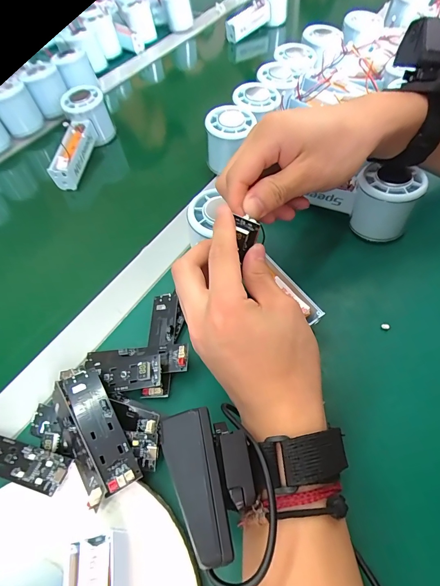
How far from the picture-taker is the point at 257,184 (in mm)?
232

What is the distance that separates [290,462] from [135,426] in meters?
0.116

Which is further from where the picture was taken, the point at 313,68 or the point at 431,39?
the point at 313,68

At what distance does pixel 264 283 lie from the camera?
219mm

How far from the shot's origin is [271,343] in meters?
0.186

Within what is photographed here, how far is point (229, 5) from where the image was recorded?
0.825 metres

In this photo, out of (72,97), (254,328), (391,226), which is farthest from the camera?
(72,97)

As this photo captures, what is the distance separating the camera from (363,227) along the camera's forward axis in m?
0.324

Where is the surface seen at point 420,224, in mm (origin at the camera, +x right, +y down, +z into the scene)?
(208, -70, 330)

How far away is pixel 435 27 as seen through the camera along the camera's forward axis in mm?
224

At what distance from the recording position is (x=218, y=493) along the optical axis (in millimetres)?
159

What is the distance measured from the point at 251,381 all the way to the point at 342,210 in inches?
8.84

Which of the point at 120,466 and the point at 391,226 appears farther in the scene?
the point at 391,226

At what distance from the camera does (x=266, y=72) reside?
411mm

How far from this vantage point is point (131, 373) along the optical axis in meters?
0.248

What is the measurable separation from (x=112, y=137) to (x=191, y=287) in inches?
14.42

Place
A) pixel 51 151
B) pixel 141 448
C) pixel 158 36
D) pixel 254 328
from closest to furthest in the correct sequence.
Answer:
1. pixel 254 328
2. pixel 141 448
3. pixel 51 151
4. pixel 158 36

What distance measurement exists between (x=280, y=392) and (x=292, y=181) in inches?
5.67

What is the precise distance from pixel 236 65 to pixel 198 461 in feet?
2.558

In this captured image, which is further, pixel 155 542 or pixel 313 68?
pixel 313 68

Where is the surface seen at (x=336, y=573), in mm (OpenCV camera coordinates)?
(53, 128, 146)

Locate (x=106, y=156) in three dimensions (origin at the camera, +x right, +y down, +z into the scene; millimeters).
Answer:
(-171, -207, 483)

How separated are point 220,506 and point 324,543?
0.052m
